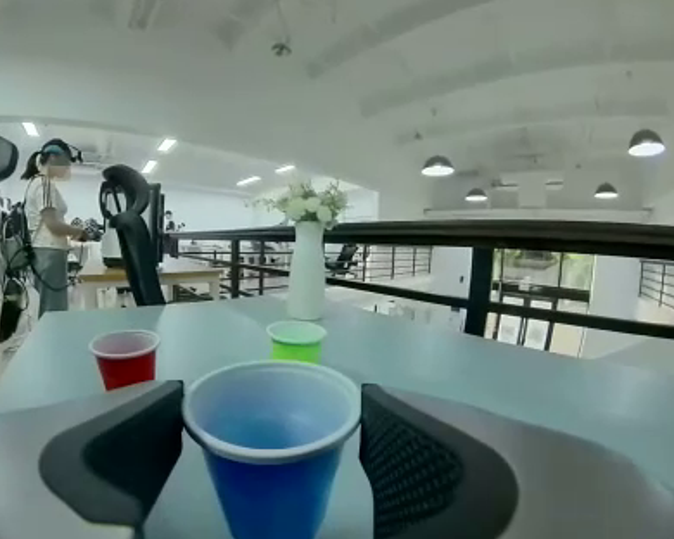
the surface at x=476, y=308 camera distance - 75 centimeters
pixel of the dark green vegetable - dark green vegetable not found
pixel of the railing - x=481, y=284
